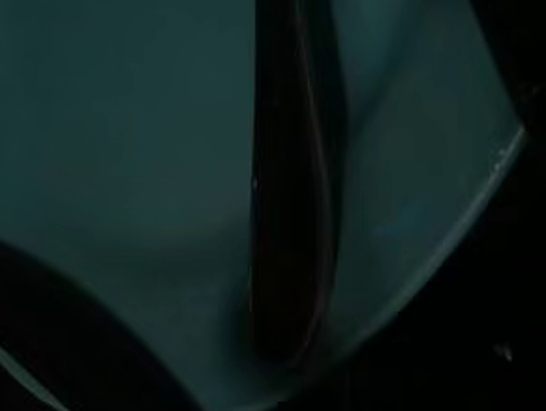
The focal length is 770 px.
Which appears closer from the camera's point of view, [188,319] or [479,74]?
[479,74]

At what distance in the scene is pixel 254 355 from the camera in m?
0.11

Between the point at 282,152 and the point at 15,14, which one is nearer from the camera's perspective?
the point at 282,152

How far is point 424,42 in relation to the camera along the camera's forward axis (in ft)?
0.30

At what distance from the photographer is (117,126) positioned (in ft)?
0.52

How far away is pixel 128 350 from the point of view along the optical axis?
0.13 m

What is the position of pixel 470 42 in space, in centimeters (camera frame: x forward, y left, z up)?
(8.5, -2.2, 1.8)

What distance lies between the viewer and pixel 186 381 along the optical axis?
11.9cm

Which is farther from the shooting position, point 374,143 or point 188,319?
point 188,319

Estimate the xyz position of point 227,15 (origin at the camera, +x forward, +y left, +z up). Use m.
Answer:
(0.136, 0.008, 0.033)

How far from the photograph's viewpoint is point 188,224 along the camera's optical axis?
0.14m

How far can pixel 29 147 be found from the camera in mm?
178

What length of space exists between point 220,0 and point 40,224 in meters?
0.07

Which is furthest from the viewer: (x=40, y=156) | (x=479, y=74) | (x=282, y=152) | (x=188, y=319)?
(x=40, y=156)

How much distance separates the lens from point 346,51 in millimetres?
100

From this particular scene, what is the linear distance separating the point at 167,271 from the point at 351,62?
58 millimetres

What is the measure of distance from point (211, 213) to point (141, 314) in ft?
0.07

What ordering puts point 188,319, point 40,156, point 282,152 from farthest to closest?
point 40,156 > point 188,319 > point 282,152

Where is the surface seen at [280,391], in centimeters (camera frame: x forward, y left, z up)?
(10.3, -0.1, -2.5)

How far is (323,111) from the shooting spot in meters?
0.10

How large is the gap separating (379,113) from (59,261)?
3.51 inches

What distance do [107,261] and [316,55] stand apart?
6.8 centimetres
